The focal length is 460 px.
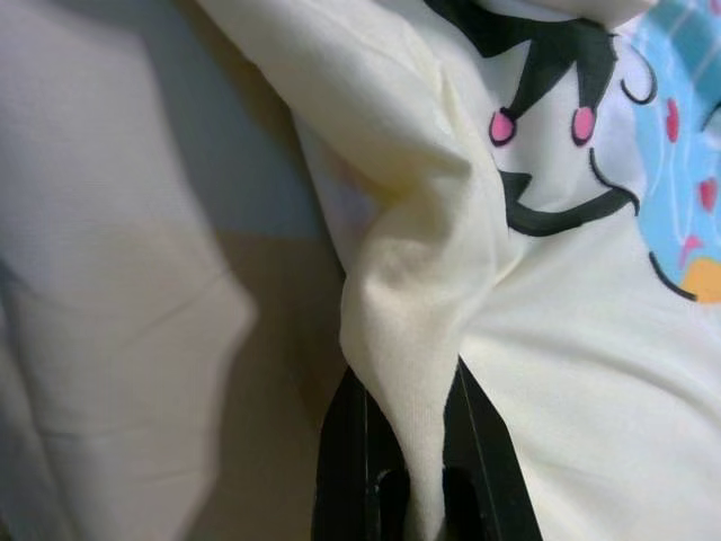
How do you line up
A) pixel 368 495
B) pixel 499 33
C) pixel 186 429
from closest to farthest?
pixel 368 495 → pixel 186 429 → pixel 499 33

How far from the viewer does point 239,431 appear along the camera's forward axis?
9.1 cm

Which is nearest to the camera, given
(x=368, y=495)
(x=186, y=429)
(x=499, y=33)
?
(x=368, y=495)

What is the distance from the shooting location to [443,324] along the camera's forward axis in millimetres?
75

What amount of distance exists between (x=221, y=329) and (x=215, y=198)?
2.5 cm

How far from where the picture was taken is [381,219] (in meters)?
0.08

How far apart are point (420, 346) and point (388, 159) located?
0.102 feet

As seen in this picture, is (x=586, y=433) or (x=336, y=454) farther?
(x=586, y=433)

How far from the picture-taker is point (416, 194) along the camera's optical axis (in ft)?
0.26

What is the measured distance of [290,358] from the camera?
0.310 feet

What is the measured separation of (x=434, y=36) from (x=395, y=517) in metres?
0.10

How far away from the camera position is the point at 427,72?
80 mm

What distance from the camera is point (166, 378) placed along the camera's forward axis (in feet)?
0.28

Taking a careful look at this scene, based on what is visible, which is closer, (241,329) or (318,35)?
(318,35)

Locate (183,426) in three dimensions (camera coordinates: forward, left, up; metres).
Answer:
(0.087, 0.033, -0.028)

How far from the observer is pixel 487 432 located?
0.233 ft

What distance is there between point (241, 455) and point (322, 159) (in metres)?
0.06

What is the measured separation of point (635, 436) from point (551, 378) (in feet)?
0.11

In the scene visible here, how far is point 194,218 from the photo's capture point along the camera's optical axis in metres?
0.09

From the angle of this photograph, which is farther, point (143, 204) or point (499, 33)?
point (499, 33)

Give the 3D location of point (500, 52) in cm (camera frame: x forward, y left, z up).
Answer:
(11.0, -3.3, 5.3)

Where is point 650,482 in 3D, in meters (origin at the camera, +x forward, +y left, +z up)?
(0.124, -0.076, -0.054)

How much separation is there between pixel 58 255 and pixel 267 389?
4.4 cm
